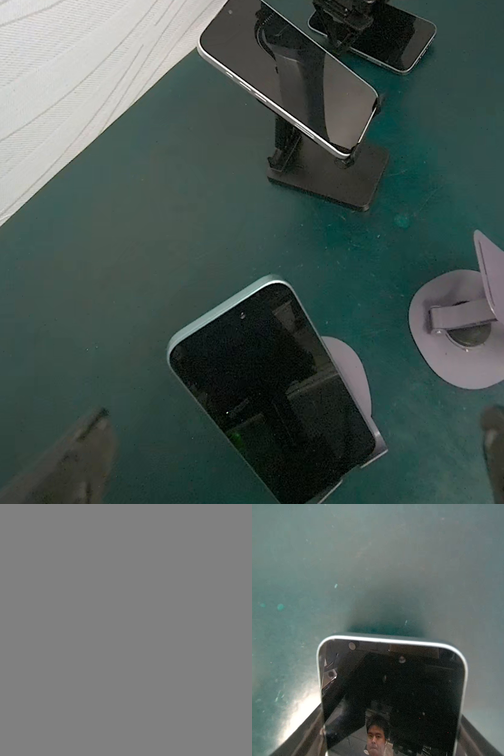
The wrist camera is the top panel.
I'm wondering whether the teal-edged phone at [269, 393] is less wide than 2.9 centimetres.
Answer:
no
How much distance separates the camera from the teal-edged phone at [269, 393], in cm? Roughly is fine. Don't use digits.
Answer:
twenty-two centimetres
